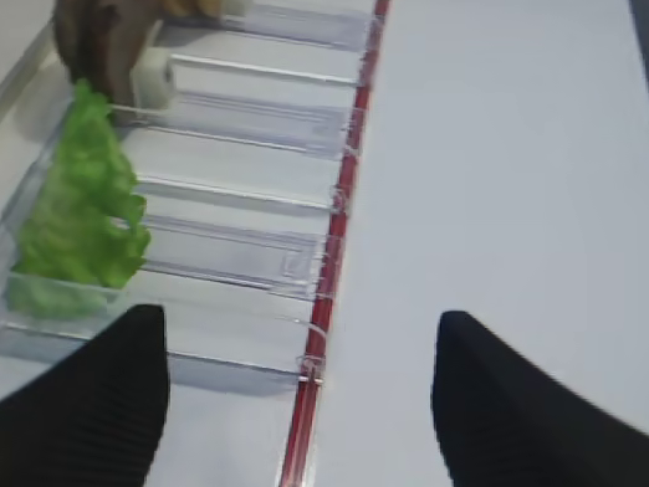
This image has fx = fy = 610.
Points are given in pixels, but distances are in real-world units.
line length point [578, 467] to point [44, 244]: 276 mm
distance point [612, 409] to the red strip at [331, 268]: 155 mm
camera range to point [410, 416]: 296 mm
